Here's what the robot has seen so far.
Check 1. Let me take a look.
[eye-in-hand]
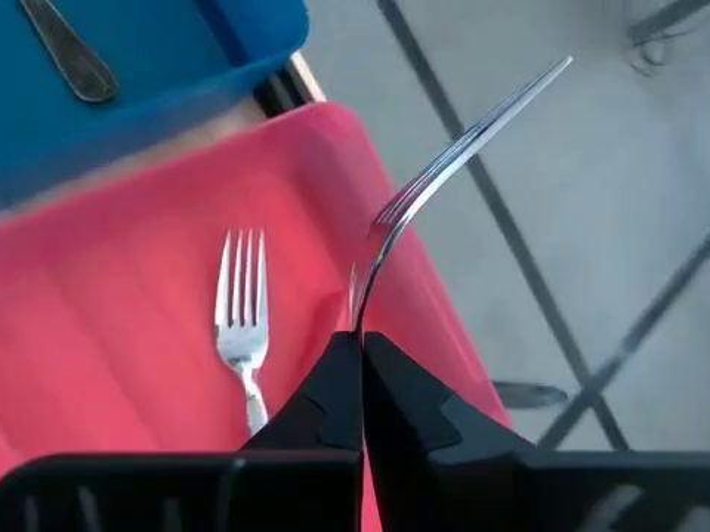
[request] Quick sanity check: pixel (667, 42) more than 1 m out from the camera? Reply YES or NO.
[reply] YES
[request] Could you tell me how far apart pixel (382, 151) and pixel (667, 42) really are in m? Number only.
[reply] 1.72
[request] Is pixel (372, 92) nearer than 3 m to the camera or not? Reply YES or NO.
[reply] YES
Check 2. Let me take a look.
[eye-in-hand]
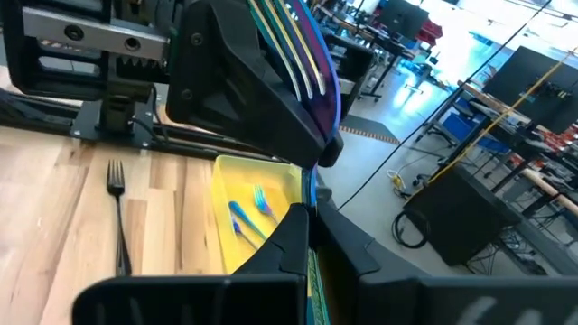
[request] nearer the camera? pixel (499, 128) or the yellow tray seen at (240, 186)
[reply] yellow tray seen at (240, 186)
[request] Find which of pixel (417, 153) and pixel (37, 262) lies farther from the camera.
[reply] pixel (417, 153)
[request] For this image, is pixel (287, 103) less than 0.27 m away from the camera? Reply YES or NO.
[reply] YES
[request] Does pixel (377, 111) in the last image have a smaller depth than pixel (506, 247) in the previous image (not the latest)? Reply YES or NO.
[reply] NO
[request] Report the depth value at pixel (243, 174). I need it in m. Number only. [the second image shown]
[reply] 0.60
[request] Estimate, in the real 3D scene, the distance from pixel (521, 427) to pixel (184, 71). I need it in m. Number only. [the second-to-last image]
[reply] 1.49
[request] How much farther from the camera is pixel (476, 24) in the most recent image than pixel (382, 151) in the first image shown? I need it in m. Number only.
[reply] 3.15
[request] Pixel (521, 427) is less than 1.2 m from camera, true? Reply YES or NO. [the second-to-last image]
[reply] NO
